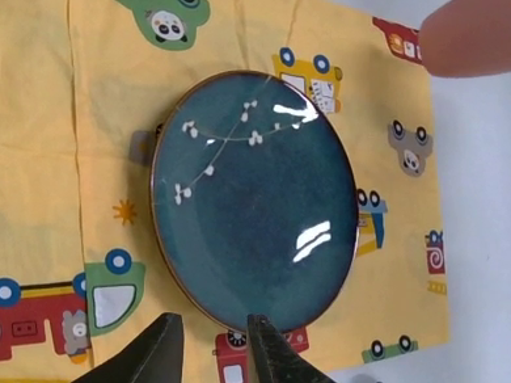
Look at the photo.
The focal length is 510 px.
Figure out whether the pink cup lies left or right of the hand. -> Right.
Would you say the blue plate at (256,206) is less than 60cm from the gripper's fingertips? -> Yes.
What's the distance between the gripper's fingertips and the yellow cartoon-print placemat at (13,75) in cm? Round it. -> 26cm.
